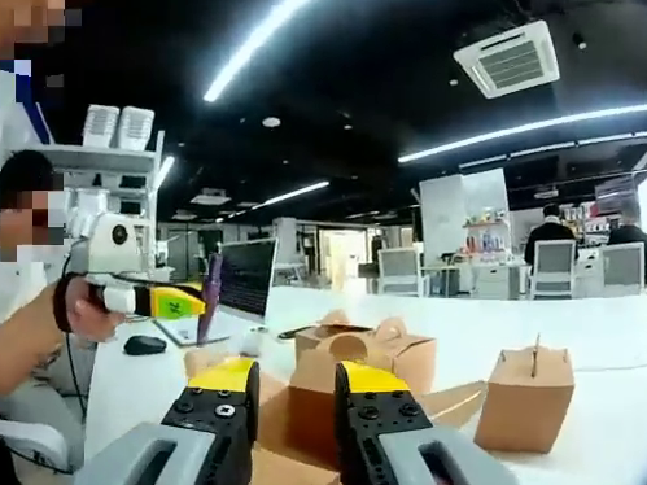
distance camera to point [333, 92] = 2.66 metres
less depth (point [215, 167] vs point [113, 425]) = point [113, 425]
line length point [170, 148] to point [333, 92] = 2.57 metres
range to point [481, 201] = 3.58 metres
